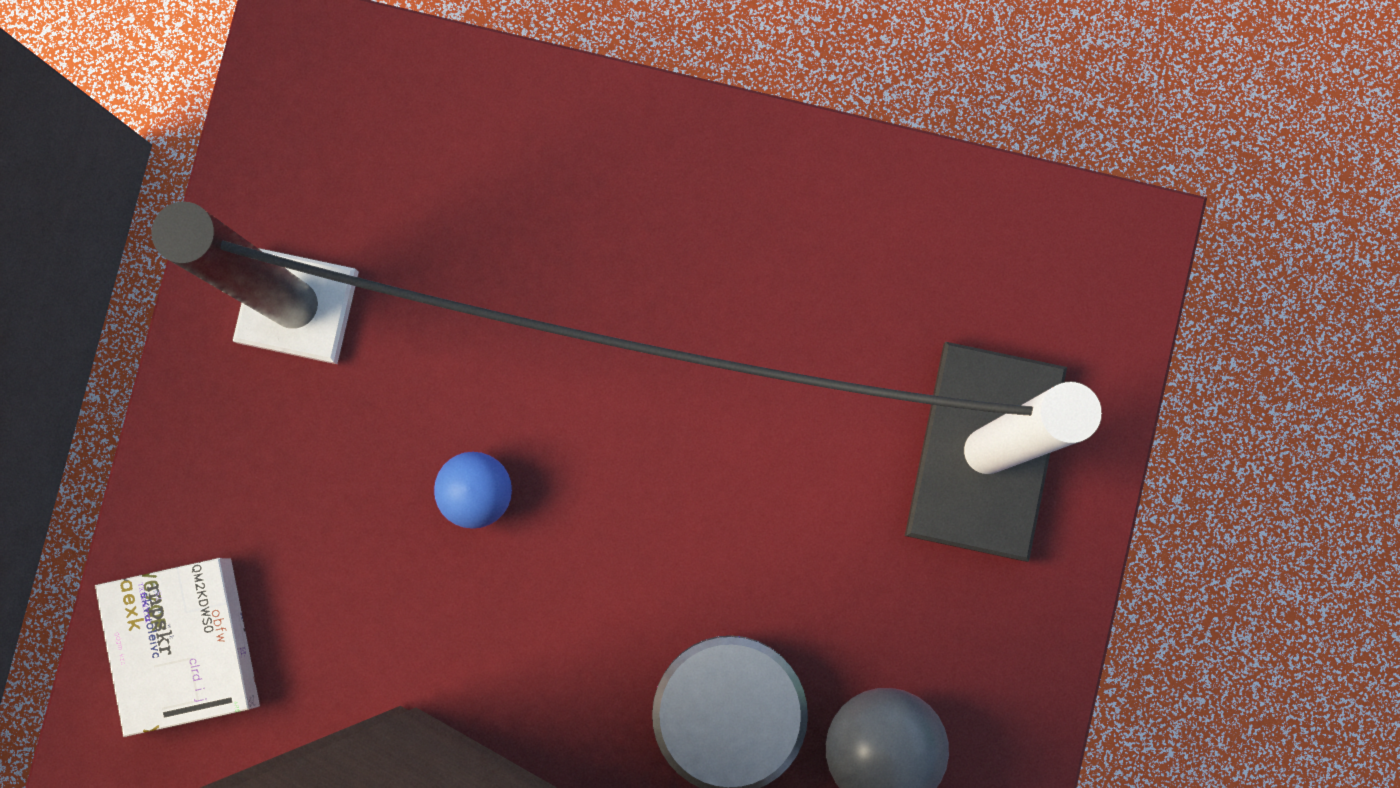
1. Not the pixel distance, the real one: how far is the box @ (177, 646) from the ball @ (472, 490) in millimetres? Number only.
185
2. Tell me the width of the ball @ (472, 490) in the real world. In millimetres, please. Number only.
42
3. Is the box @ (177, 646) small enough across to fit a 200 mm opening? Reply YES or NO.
YES
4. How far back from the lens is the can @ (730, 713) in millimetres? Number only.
1077
